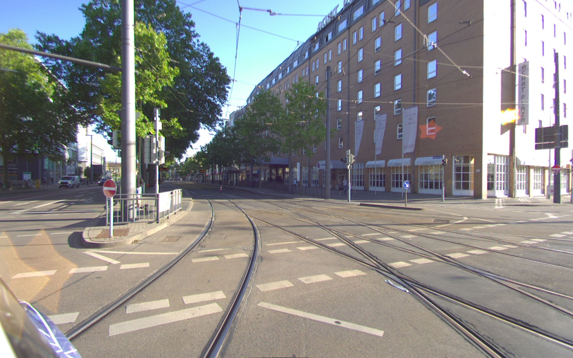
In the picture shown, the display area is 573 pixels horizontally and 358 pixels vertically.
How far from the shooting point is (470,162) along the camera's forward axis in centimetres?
2853

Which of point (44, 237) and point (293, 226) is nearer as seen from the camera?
point (44, 237)

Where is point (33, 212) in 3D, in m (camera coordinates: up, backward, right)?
(-1.67, -14.72, -12.28)

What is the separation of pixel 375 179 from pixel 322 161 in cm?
1288

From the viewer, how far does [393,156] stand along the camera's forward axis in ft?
113

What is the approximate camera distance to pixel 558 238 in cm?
870

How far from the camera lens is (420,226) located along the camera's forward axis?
10960 millimetres

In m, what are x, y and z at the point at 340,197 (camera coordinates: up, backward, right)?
(-2.21, -33.82, 6.57)

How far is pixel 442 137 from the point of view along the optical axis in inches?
1128

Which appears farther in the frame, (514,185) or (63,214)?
(514,185)

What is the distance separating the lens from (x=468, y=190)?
3264cm

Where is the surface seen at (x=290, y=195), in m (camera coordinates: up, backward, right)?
(-1.67, -29.55, 0.86)

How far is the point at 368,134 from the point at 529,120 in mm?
16010

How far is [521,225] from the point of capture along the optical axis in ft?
37.4

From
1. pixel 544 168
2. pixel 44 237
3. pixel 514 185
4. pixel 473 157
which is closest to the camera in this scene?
pixel 44 237

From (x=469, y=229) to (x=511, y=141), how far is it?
2356 centimetres

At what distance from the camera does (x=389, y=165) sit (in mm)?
34826

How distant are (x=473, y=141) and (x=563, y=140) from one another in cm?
608

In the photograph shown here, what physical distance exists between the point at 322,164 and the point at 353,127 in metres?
9.33

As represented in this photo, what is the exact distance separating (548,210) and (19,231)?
2962 centimetres

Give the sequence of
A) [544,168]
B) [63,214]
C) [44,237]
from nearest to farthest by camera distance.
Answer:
[44,237] < [63,214] < [544,168]

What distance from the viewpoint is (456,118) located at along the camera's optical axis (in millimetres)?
27345

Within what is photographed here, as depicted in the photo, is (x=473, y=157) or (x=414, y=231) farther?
(x=473, y=157)
